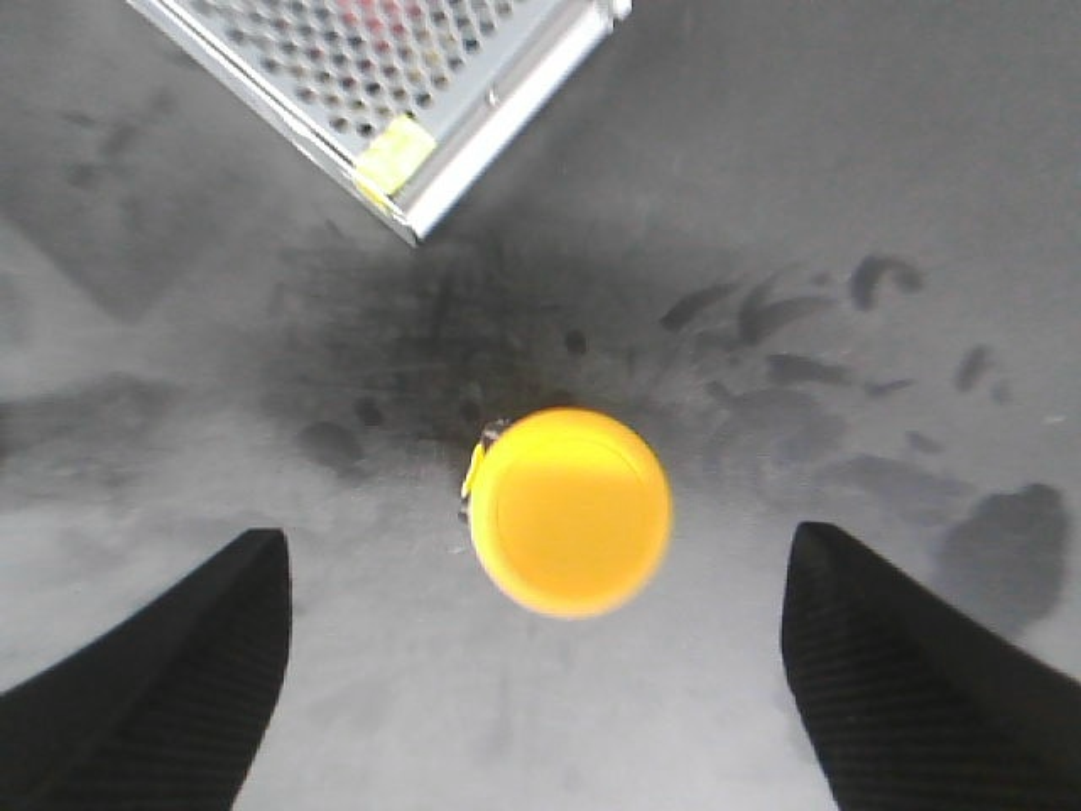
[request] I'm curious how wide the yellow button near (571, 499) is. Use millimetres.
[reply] Approximately 39 millimetres
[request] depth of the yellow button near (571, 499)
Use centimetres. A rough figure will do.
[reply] Approximately 16 centimetres
